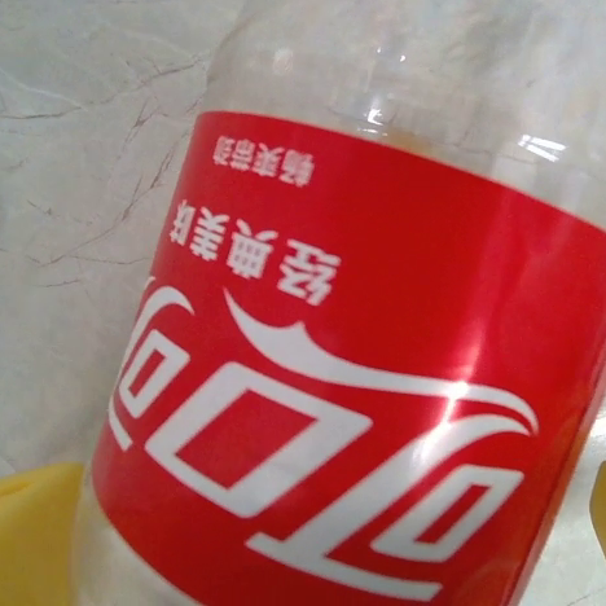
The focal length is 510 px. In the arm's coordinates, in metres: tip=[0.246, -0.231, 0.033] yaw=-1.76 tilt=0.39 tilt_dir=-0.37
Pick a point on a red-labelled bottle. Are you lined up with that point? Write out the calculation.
Red-labelled bottle: pixel (373, 361)
Where the gripper would land: (338, 458)
Offset right in the image ≈ 0.002 m
Offset up in the image ≈ 0.029 m
Image right, in the arm's axes = (cos(yaw), sin(yaw)) = (cos(-1.76), sin(-1.76)) = (-0.188, -0.982)
Image up, in the arm's axes = (-sin(yaw), cos(yaw)) = (0.982, -0.188)
Move = offset right * image right + offset up * image up = 0.002 * (-0.188, -0.982) + 0.029 * (0.982, -0.188) = (0.028, -0.007) m
Goal = tip + move = (0.246, -0.231) + (0.028, -0.007) = (0.274, -0.238) m
Distance to move = sqrt(0.028^2 + (-0.007)^2) = 0.029 m
Lined up (within 0.02 m)? 0.029 >= 0.02, so no
